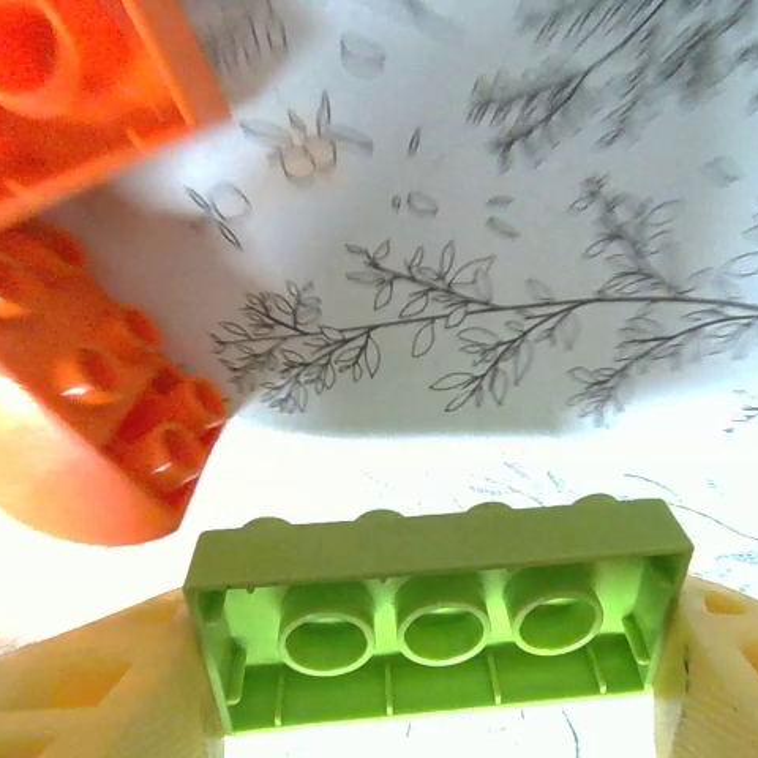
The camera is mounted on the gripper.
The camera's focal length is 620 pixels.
Of the two ends of the x-interval covering the long lime green brick at pixel (382, 615) and the orange lego brick at pixel (52, 403), which, left or right, is set by the long lime green brick at pixel (382, 615)?
A) left B) right
Answer: B
Pick true or false: the orange lego brick at pixel (52, 403) is to the right of the long lime green brick at pixel (382, 615).
A) false B) true
Answer: A
